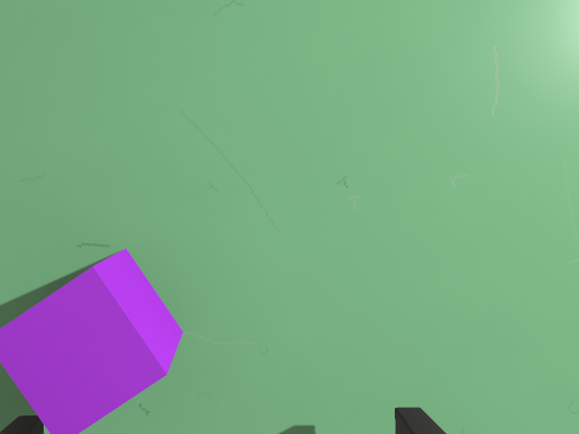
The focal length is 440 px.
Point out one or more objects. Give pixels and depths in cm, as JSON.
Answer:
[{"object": "cube", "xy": [88, 346], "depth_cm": 10.8}]

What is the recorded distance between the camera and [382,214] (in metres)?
0.149

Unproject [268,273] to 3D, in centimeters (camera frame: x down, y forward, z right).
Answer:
(1.9, 14.6, -0.7)

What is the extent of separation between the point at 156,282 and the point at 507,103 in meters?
0.130

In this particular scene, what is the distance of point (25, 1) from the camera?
131mm

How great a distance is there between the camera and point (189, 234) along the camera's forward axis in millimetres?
142

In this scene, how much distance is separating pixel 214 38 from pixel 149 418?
128mm

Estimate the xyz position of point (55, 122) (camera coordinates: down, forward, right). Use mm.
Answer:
(-31, 134, -77)

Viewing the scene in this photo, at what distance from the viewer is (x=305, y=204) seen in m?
0.146

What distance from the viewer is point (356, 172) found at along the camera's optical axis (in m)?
0.147

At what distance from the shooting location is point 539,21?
0.151 metres

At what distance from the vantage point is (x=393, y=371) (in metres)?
0.153

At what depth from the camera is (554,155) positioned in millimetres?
155
